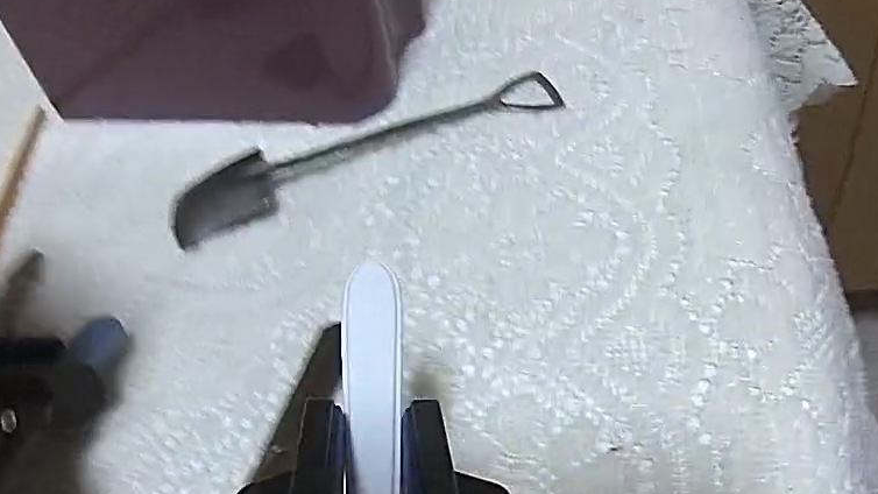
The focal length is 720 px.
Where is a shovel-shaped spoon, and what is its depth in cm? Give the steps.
Position in the image: (245, 192)
Edges: (172, 218), (546, 76)
Apparent size = sqrt((546 - 172)^2 + (218 - 76)^2) = 400 px
Actual size: about 15.4 cm
Depth = focal length * actual size / apparent size = 720 * 15.4 / 400 = 27.7 cm
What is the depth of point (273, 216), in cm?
25.3
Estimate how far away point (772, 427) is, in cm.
15.9
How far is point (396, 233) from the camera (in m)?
0.235
